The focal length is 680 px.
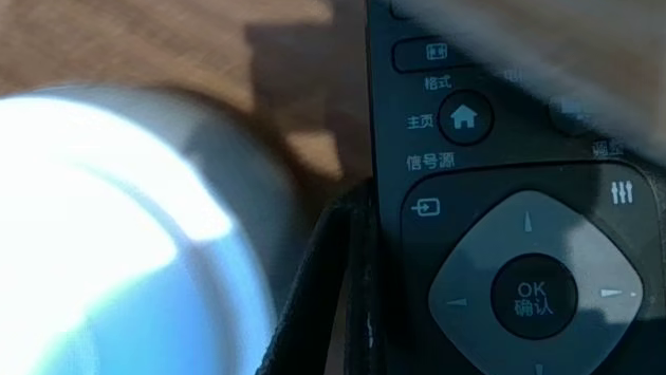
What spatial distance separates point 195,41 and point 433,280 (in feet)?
0.289

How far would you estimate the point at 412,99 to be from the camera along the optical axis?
0.104m

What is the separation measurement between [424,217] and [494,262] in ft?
0.040

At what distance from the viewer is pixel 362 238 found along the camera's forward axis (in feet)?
0.328

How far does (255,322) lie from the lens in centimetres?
11.9

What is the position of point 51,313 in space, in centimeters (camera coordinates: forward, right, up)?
(12.7, -4.9, -2.2)

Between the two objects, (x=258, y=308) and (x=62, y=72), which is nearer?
(x=258, y=308)

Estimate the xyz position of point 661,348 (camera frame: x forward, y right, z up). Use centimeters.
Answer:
(9.3, 4.7, -2.3)

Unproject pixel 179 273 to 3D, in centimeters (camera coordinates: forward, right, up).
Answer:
(12.0, -2.6, -1.5)

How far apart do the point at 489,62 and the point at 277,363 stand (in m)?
0.055

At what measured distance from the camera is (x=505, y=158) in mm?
100

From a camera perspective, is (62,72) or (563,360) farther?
(62,72)

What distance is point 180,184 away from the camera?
11.9cm

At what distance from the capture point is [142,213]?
0.120 metres

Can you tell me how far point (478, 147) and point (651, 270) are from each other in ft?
0.102

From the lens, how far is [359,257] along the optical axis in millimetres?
97

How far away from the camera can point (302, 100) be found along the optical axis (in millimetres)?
156

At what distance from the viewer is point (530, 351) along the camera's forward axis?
9.6cm

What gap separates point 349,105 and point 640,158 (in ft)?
0.240

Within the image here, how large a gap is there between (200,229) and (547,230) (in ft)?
0.188
